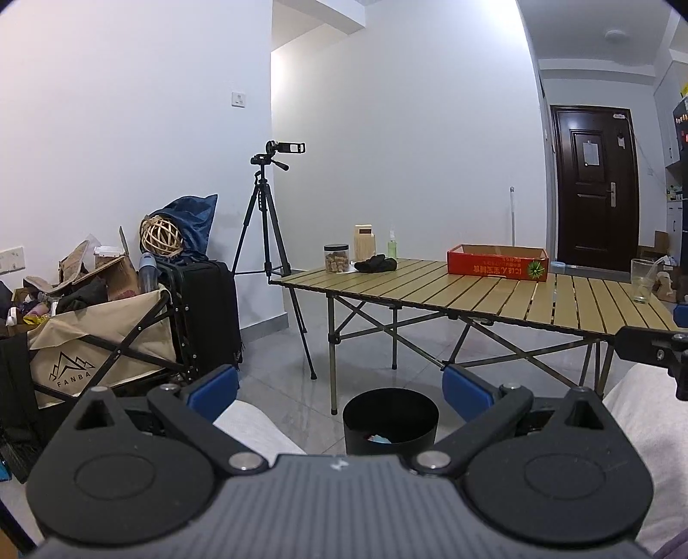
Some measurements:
(1) The wooden slat folding table @ [473, 293] closer than the tripod @ [277, 230]? Write 1 for yes and 0 for no.
Solution: 1
(2) Measured from the camera, is the jar @ [336, 258] farther than the red cardboard box @ [498, 261]? Write 1 for yes and 0 for no.
Solution: 1
(3) What's the camera's distance to the black suitcase @ [207, 314], in cm? No need to be exact.
Solution: 117 centimetres.
(4) Give the depth of the spot at [247, 308] relative to the camera. Use cm. No need to be exact.
Solution: 179 centimetres.
(5) Report the depth value at the cluttered beige wagon @ [99, 340]. Use cm. No need to be exact.
Solution: 73 centimetres.
(6) How far do you reckon the tripod @ [277, 230] is from the red cardboard box @ [498, 261], in cm? No need to be exact.
Solution: 107 centimetres.
(7) Of the spot at [413, 155] and the black round trash bin @ [390, 419], which has the smaller depth?
Solution: The black round trash bin @ [390, 419].
(8) camera to the dark cloth @ [375, 263] distance pls
Use cm. No need to be exact.
Solution: 107 centimetres.
